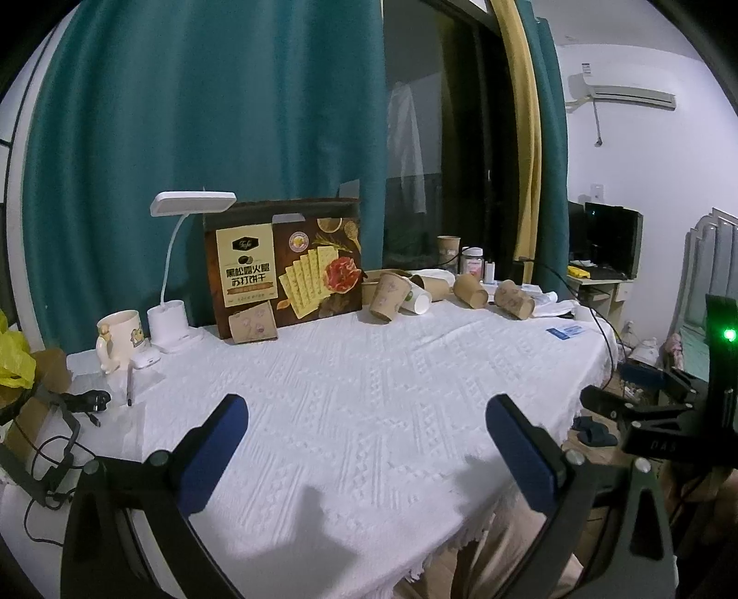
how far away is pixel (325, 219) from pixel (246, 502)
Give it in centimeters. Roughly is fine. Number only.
52
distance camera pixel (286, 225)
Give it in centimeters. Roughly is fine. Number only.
52
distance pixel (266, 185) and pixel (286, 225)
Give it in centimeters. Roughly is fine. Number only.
16
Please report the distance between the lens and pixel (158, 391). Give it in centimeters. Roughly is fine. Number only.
34
